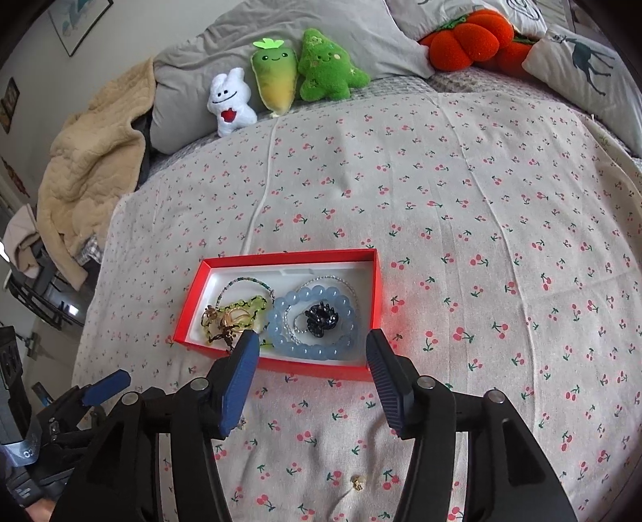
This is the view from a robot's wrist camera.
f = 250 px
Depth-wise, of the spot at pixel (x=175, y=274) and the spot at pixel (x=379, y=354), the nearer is the spot at pixel (x=379, y=354).
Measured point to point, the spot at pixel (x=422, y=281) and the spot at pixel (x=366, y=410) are 12.2 cm apart.
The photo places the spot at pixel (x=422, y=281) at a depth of 21.5 cm.
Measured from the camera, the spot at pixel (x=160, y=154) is 78.5 cm away.
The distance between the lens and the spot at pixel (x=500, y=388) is 13.6 cm.
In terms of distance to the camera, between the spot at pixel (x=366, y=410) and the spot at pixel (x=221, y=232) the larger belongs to the spot at pixel (x=221, y=232).
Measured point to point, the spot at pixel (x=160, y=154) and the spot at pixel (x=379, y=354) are 106.7 cm apart.
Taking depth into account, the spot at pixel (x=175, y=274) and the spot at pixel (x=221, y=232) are 9.7 cm apart.
